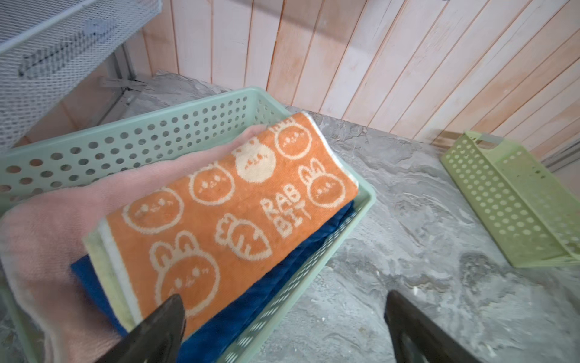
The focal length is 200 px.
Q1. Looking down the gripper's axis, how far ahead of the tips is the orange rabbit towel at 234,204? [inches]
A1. 5.2 inches

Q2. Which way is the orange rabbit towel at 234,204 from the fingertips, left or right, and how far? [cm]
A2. 5.2 centimeters to the left

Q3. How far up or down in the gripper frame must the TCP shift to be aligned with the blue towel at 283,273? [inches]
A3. 4.4 inches down

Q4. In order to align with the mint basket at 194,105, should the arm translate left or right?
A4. Left

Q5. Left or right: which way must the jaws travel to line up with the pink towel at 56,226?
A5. Left

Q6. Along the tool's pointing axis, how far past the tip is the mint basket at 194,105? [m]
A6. 0.231 meters

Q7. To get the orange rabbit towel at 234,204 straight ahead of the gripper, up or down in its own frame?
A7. Down

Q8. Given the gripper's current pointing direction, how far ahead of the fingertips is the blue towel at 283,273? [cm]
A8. 11.7 centimeters

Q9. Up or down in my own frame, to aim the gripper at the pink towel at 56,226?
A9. Down

